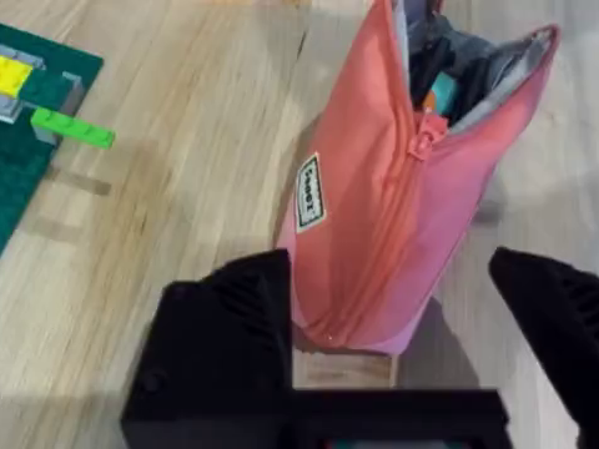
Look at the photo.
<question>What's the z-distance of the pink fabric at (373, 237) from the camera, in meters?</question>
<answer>0.182</answer>
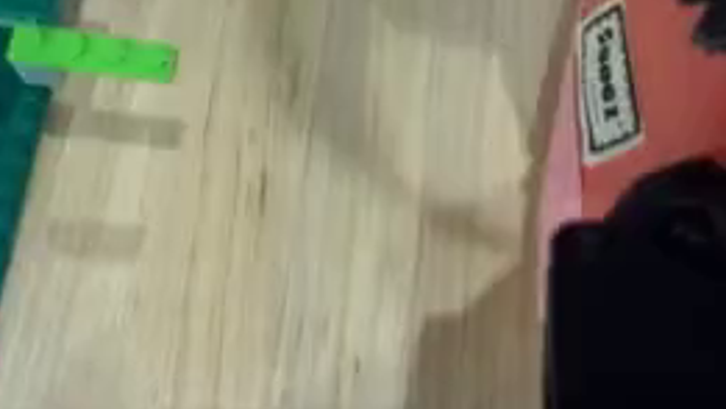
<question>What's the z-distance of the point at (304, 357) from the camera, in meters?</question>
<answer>0.254</answer>
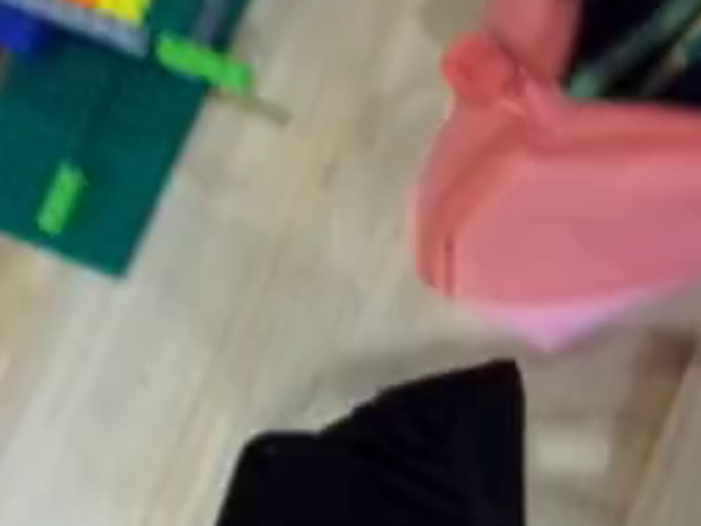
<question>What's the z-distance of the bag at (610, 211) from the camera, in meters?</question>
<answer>0.276</answer>
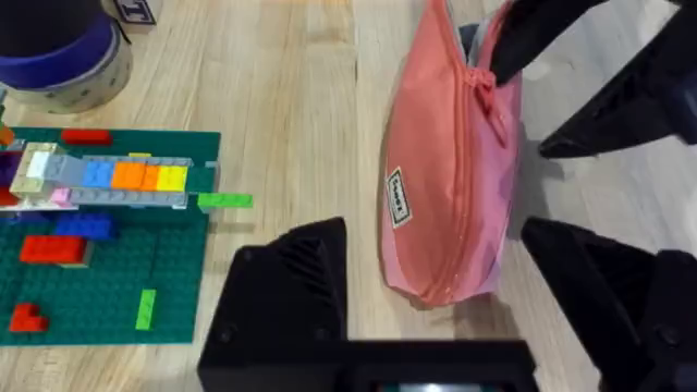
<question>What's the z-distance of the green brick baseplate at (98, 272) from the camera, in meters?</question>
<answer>0.261</answer>
